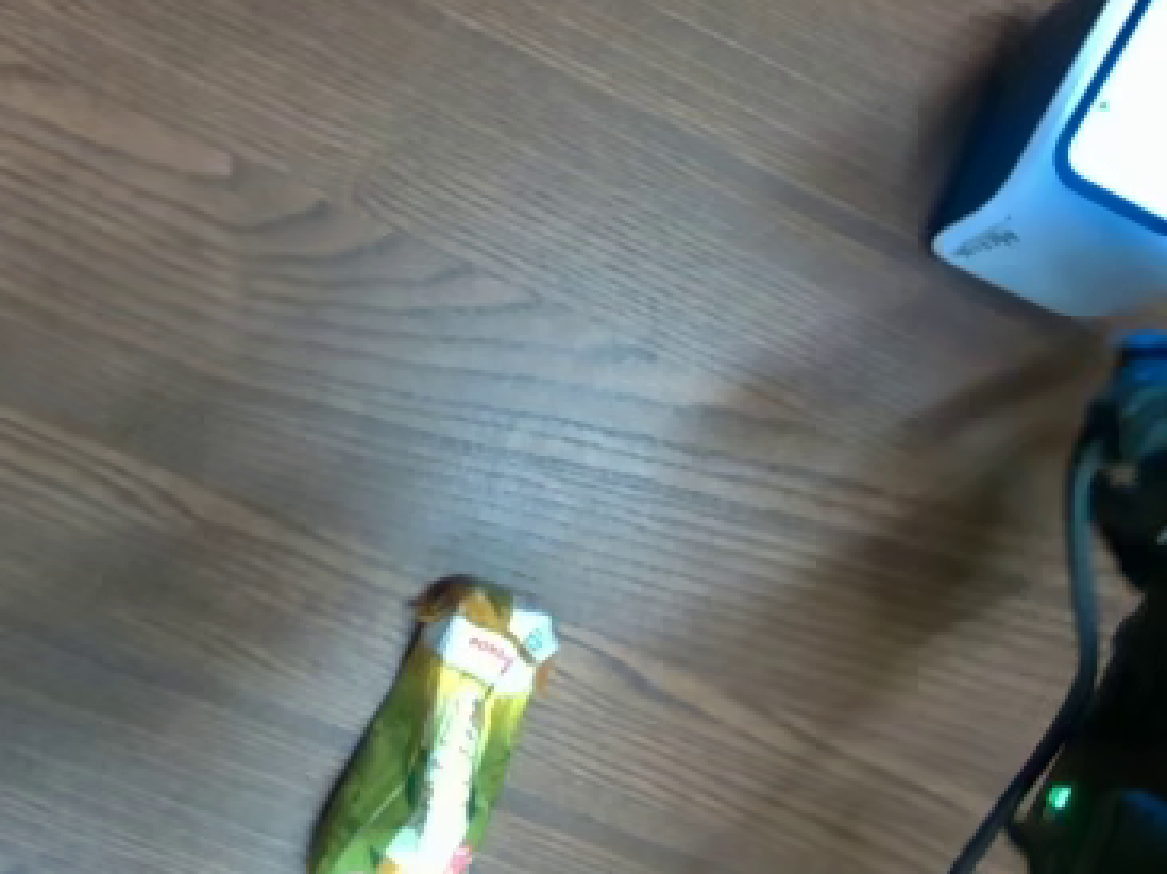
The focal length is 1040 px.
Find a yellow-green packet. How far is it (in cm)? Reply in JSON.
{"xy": [416, 795], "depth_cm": 37.9}
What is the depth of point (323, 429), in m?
0.412
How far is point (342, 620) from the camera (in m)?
0.415
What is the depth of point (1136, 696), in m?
0.301
